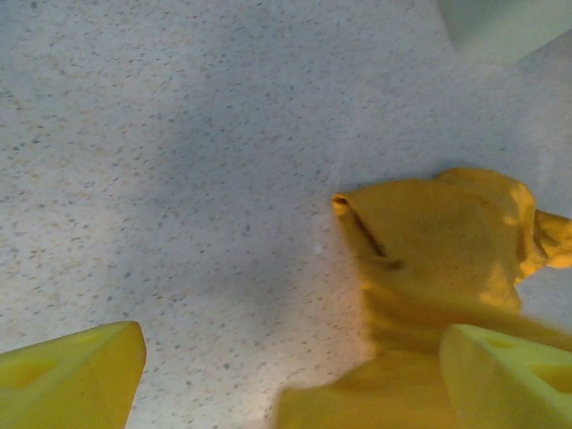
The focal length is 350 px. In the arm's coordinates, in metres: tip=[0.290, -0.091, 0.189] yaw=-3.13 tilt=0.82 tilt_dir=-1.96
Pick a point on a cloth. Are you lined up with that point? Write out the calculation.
Cloth: pixel (443, 246)
Going straight down, the gripper lands at: (198, 320)
Error right in the picture ~ 0.205 m
Error up in the picture ~ 0.063 m
Picture right, in the arm's axes = (cos(yaw), sin(yaw)) = (cos(-3.13), sin(-3.13)) = (-1.000, -0.012)
Picture up, in the arm's axes = (-sin(yaw), cos(yaw)) = (0.012, -1.000)
Move = error right * picture right + error up * picture up = 0.205 * (-1.000, -0.012) + 0.063 * (0.012, -1.000) = (-0.204, -0.065) m
Goal = tip + move = (0.290, -0.091) + (-0.204, -0.065) = (0.086, -0.156) m
Length of the move = sqrt((-0.204)**2 + (-0.065)**2) = 0.214 m
Lined up (within 0.02 m)? 0.214 >= 0.02, so no
